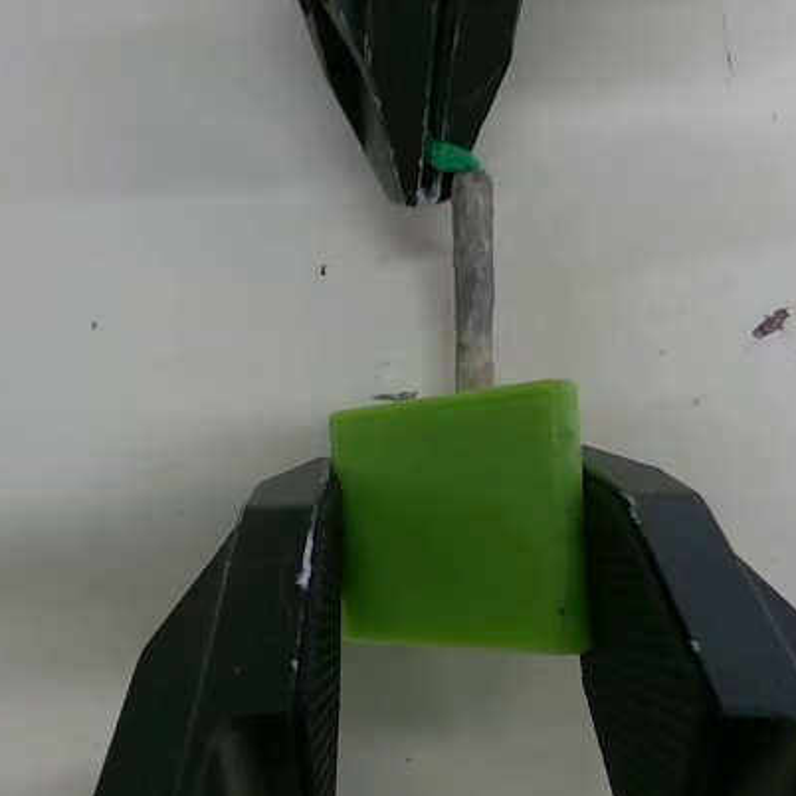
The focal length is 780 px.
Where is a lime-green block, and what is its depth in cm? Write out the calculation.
Position in the image: (460, 486)
Endpoints: (453, 397), (466, 645)
Size in the image = sqrt((466 - 453)^2 + (645 - 397)^2) = 248 px
Real size ≈ 2.7 cm
Depth = focal length * real size / size in the image = 780 * 2.7 / 248 = 8.5 cm
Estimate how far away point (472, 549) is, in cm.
8.5
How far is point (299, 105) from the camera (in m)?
0.12
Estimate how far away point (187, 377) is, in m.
0.11
